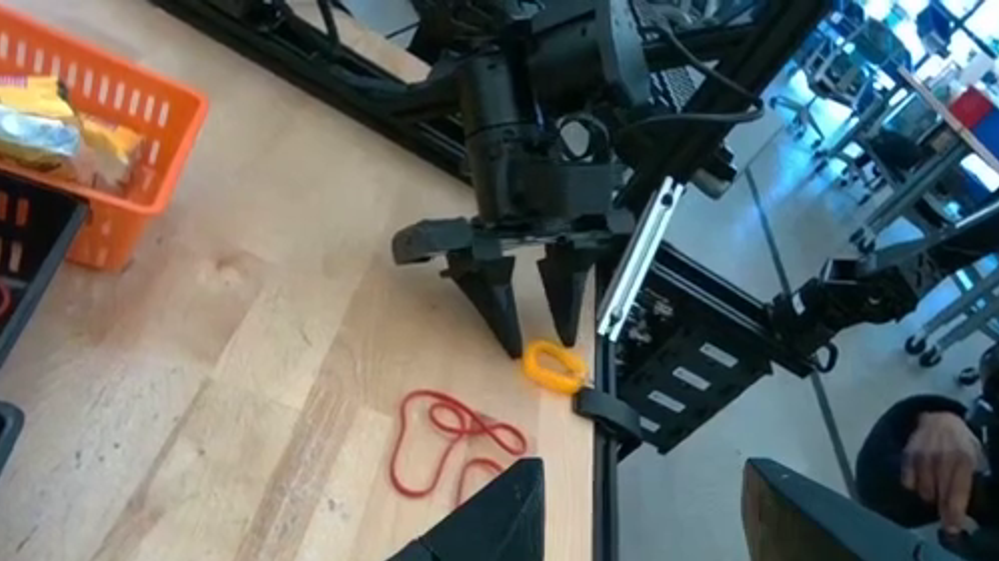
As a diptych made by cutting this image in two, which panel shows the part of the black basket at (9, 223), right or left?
left
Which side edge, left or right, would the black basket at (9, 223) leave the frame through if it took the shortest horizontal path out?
left
